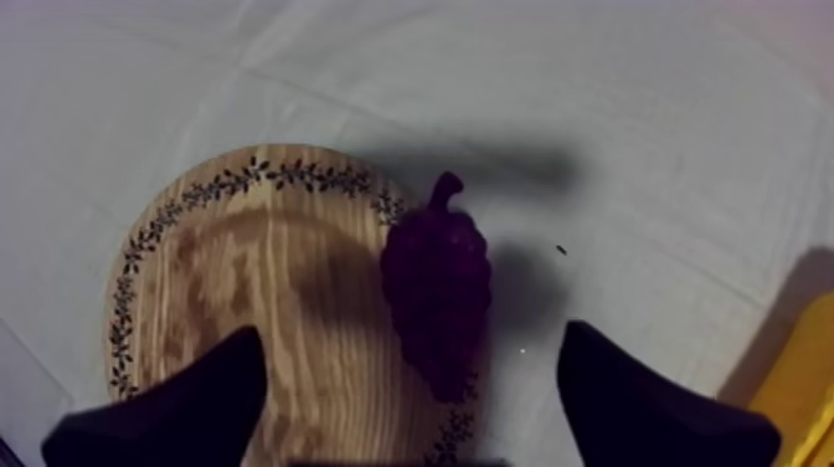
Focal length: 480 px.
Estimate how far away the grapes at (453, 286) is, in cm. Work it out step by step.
Actual size: about 5.9 cm
Endpoints: (387, 299), (490, 279)
Size in pixels = sqrt((490 - 387)^2 + (299 - 279)^2) = 105 px
Distance = focal length * actual size / size in pixels = 480 * 5.9 / 105 = 27.0 cm
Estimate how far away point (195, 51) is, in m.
0.354
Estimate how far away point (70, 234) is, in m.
0.345
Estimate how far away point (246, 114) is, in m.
0.342
